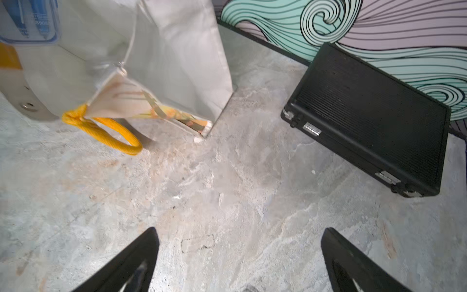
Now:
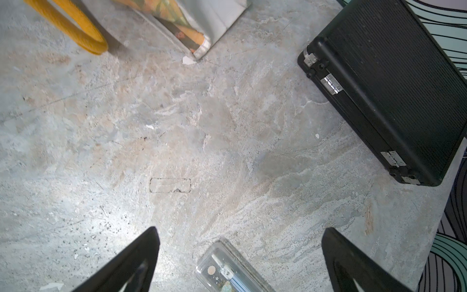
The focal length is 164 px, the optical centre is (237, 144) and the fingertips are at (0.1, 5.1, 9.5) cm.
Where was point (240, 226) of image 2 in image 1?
[263, 270]
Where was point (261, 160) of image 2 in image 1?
[269, 205]
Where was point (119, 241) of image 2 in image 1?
out of view
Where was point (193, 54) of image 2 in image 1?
[201, 134]
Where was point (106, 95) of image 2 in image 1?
[143, 180]
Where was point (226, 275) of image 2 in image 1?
out of view
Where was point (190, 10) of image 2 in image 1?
[195, 109]
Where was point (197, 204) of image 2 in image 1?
[222, 256]
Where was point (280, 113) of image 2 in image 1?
[276, 161]
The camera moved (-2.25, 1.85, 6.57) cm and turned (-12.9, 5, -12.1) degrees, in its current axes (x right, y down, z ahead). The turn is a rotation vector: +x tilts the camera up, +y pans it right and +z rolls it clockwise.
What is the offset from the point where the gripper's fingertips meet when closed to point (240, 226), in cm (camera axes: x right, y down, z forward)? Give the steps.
Match in image 1: (263, 270)
Lens distortion: small, but non-square pixels can throw off triangulation
Depth by eye ≈ 25.1 cm
Right of the camera ≈ 0.5 cm
Down from the camera ≈ 11.6 cm
Offset = (right, down, depth) - fingertips = (0.5, 11.6, 25.1) - (0.1, 5.1, 9.5) = (0.4, 6.5, 15.6) cm
Between the fingers? no
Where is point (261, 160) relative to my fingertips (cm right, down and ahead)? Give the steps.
Match in image 1: (269, 205)
Lens distortion: small, but non-square pixels can throw off triangulation
Depth by eye ≈ 27.1 cm
Right of the camera ≈ 3.9 cm
Down from the camera ≈ 2.5 cm
Offset = (right, down, depth) - fingertips = (3.9, 2.5, 27.1) - (0.1, 5.1, 9.5) = (3.8, -2.6, 17.6) cm
Between the fingers? no
